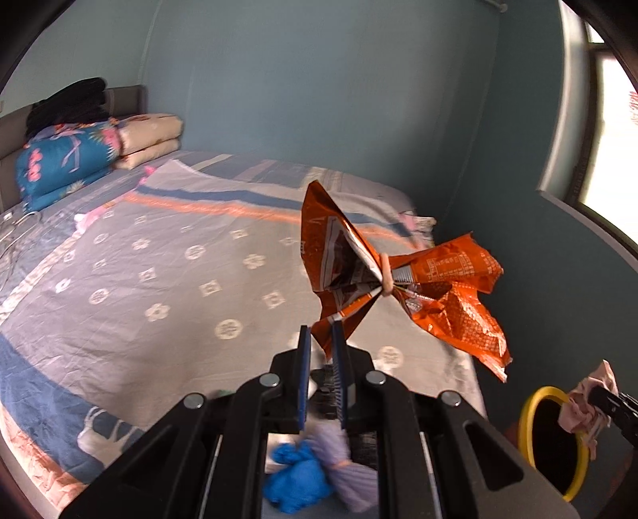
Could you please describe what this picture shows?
A black gripper is near a shiny, crumpled wrapper tied in the middle, in a bedroom with a patterned bed, folded bedding, a window and a yellow-rimmed container.
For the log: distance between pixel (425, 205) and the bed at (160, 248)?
approximately 62.7 inches
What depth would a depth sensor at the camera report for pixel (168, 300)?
approximately 16.3 inches
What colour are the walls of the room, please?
The walls are a muted blue-green.
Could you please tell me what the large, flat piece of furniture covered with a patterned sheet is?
It is a bed.
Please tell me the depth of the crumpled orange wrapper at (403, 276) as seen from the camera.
approximately 4.7 inches
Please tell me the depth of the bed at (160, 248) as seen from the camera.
approximately 20.1 inches
